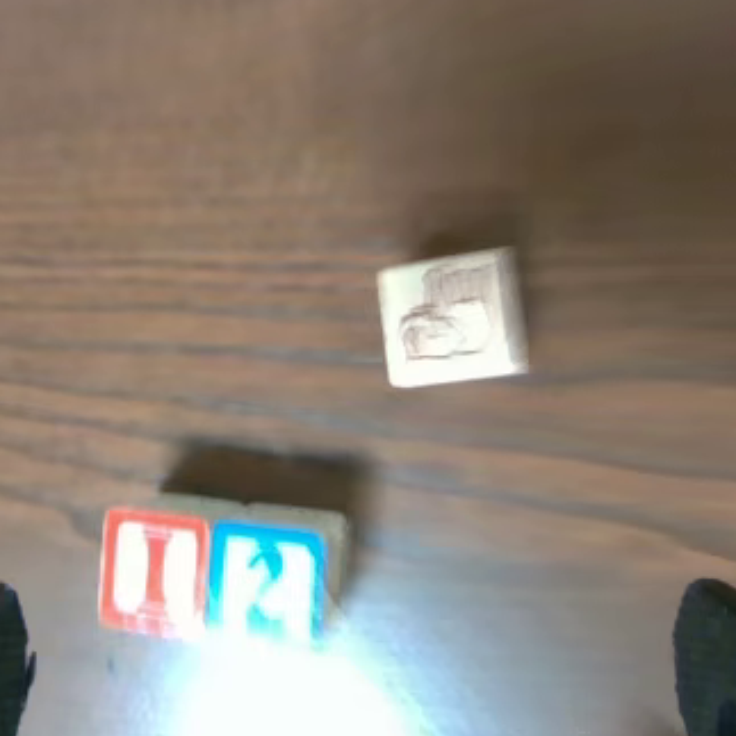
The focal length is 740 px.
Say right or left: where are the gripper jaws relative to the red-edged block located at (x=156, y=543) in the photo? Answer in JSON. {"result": "right"}
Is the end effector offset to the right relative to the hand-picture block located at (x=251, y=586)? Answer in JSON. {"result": true}
